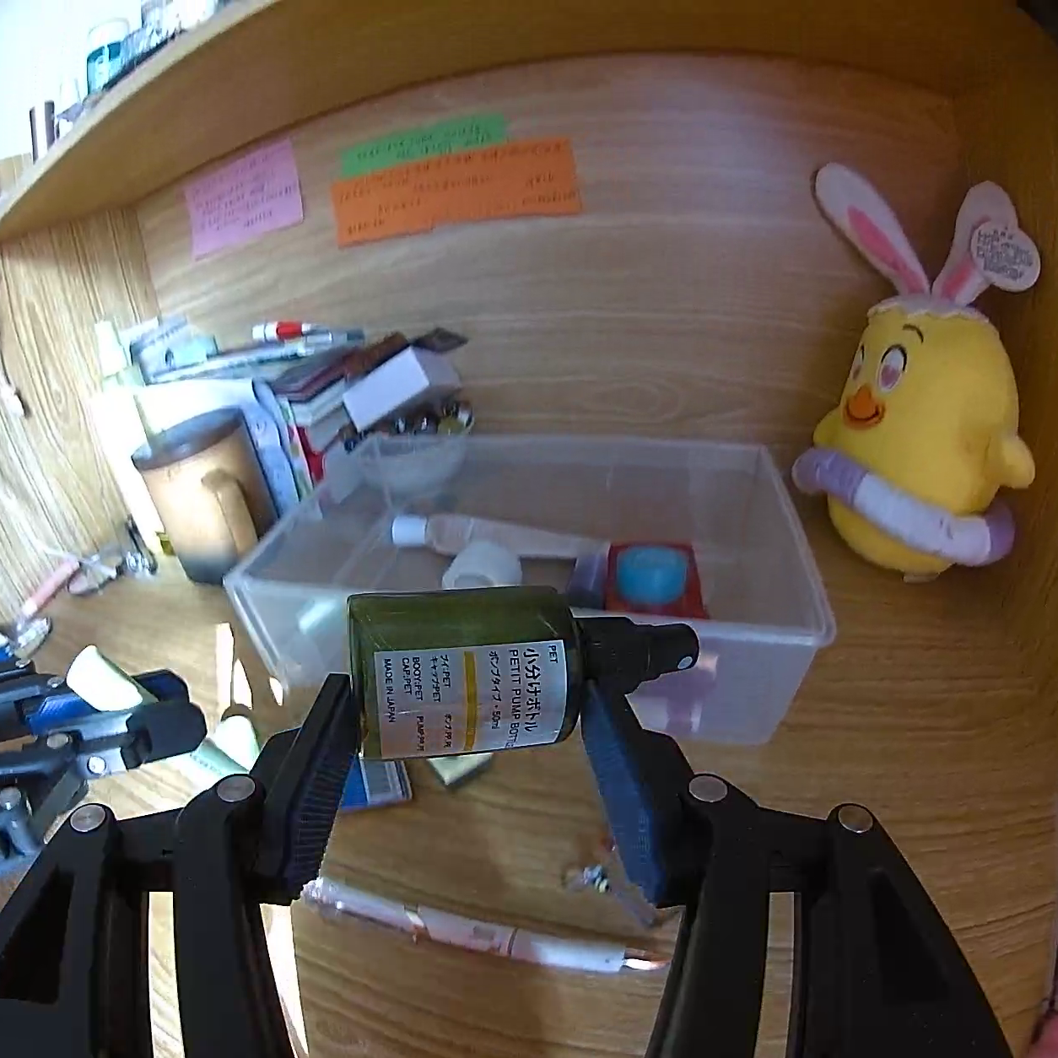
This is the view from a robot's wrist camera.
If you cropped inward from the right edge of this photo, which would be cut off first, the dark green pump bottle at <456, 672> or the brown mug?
the dark green pump bottle
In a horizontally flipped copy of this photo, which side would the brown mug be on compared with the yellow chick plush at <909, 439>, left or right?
right
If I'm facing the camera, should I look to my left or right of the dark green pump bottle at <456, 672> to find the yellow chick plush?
left
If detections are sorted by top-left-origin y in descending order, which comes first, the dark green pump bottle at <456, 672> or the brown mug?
the dark green pump bottle
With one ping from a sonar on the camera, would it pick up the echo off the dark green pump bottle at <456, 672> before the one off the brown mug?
yes
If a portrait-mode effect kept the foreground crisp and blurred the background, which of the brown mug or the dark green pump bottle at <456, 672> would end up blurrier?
the brown mug
